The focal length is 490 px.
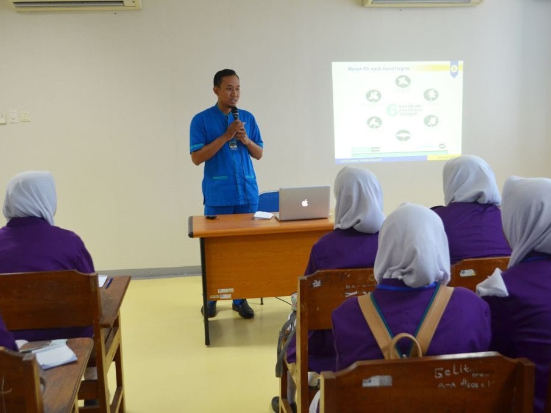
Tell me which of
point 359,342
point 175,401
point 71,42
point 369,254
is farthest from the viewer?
point 71,42

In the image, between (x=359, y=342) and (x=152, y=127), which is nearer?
(x=359, y=342)

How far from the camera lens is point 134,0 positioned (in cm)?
438

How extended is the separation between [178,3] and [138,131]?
1266 millimetres

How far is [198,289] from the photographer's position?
4.37 metres

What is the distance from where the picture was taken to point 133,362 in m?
2.98

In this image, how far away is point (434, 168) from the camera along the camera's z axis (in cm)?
525

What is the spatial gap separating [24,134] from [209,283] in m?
2.67

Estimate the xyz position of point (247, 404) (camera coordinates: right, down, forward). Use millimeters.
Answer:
(-141, 1002, 2484)

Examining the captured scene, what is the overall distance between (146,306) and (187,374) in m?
1.28

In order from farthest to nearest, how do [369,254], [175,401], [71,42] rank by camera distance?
1. [71,42]
2. [175,401]
3. [369,254]

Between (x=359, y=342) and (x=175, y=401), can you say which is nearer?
(x=359, y=342)

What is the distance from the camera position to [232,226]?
10.3ft

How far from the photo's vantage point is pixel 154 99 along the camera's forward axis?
4.69 meters

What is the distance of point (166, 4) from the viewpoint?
15.1 feet

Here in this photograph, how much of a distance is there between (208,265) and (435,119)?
3189 millimetres

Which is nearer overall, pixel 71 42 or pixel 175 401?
pixel 175 401

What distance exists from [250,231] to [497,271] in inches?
73.0

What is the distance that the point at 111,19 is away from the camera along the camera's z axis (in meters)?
4.54

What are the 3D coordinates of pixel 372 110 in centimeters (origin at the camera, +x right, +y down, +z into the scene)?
(99, -98, 505)

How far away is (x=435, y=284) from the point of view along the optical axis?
1.31 metres

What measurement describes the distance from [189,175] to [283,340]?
295cm

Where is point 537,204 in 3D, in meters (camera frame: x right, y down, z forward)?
(0.79, -0.01, 1.50)
